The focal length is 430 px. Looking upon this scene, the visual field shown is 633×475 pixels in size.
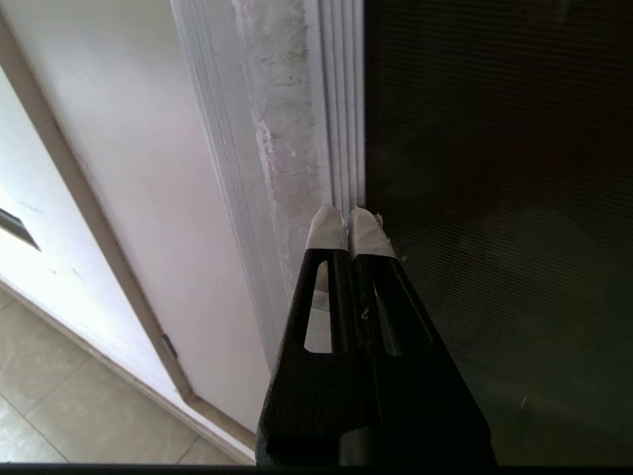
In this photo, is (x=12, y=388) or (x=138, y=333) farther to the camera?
(x=12, y=388)

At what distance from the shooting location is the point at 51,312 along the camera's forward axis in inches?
66.43

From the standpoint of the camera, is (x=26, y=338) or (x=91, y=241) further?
(x=26, y=338)

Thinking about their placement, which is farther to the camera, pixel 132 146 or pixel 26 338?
pixel 26 338

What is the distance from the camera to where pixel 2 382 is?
1.606 meters

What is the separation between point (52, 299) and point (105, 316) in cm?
46.9

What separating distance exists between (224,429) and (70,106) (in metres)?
0.935

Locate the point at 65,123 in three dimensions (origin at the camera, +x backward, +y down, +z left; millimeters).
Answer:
(-714, -193, 424)

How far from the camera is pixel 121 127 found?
613 millimetres

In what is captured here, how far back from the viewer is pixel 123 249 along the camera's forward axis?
2.958 feet

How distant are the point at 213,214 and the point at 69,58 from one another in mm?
293

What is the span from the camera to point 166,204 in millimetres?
672

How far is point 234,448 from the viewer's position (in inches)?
49.62

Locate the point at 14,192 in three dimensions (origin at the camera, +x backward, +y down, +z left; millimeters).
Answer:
(-994, -107, 712)

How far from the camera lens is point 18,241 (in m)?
1.363

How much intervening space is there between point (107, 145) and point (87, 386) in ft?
4.047

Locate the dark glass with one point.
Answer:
(544, 230)

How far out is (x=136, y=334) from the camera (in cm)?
113.5
